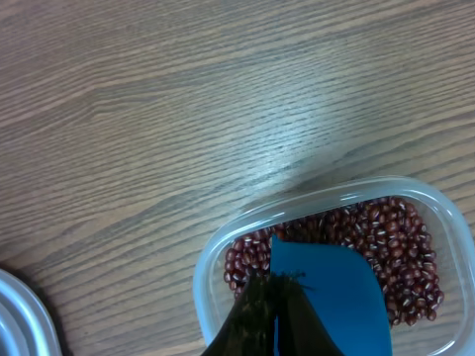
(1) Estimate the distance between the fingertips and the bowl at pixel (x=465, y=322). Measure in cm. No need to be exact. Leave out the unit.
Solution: 14
